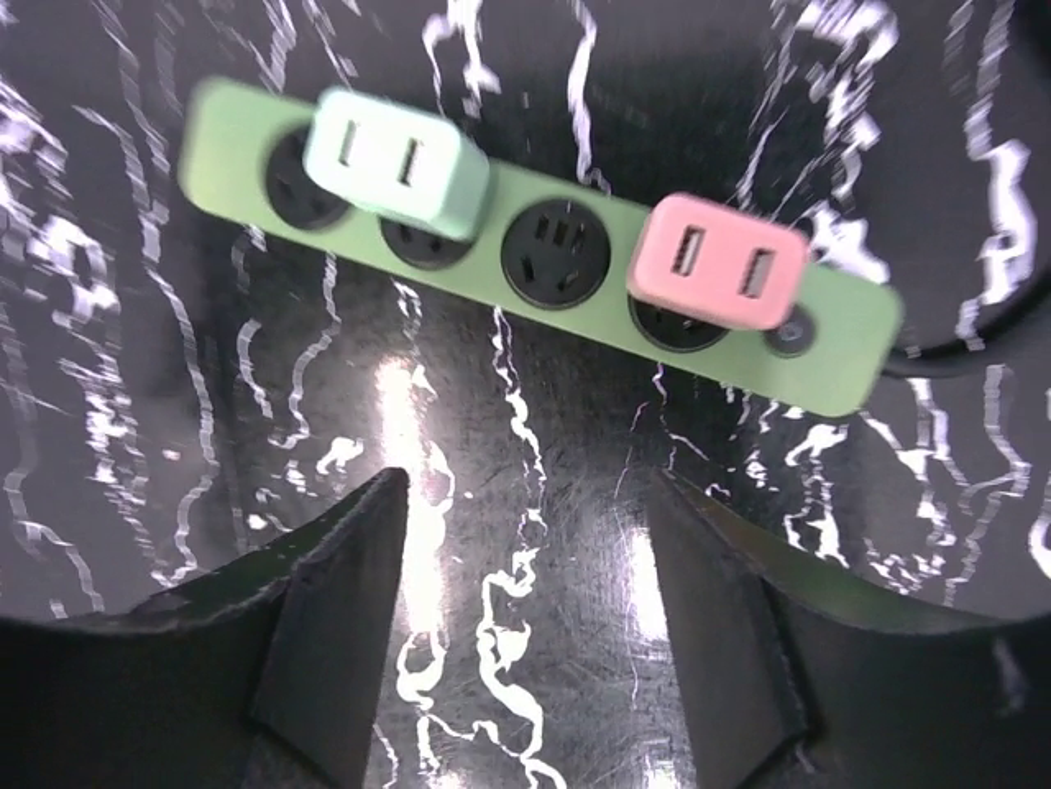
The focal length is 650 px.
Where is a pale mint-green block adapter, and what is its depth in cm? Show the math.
Position in the image: (396, 160)
Endpoints: (311, 133), (487, 192)
Size in the image = √((487 − 311)² + (192 − 133)²) = 186 px
Actual size ≈ 5.2 cm
Distance = focal length × actual size ÷ size in the image = 650 × 5.2 ÷ 186 = 18.2 cm
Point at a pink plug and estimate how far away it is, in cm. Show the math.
Position in the image: (713, 263)
Endpoints: (640, 239), (797, 292)
Size in the image = √((797 − 640)² + (292 − 239)²) = 166 px
Actual size ≈ 4.2 cm
Distance = focal length × actual size ÷ size in the image = 650 × 4.2 ÷ 166 = 16.4 cm
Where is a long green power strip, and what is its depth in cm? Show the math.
Position in the image: (235, 124)
Endpoints: (513, 312), (556, 180)
Size in the image = √((556 − 513)² + (312 − 180)²) = 139 px
Actual size ≈ 4.6 cm
Distance = focal length × actual size ÷ size in the image = 650 × 4.6 ÷ 139 = 21.5 cm
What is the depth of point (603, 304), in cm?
21.5
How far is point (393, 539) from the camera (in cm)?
13.5
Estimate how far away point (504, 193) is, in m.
0.21
